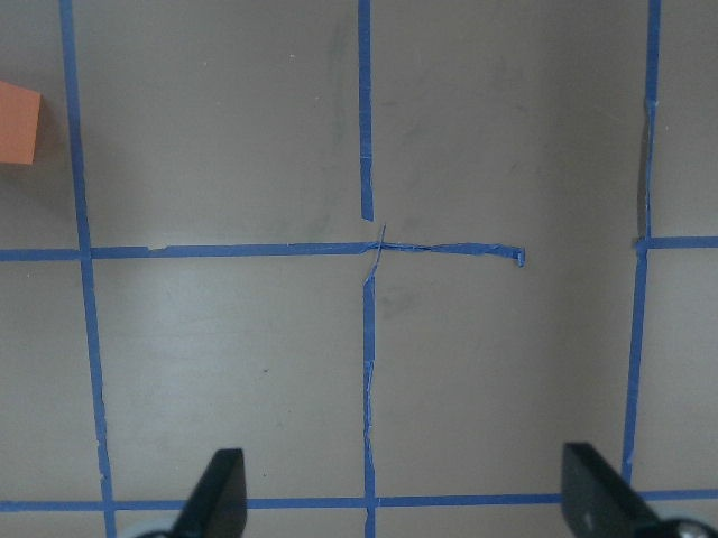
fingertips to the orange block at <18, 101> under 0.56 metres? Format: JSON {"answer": true}
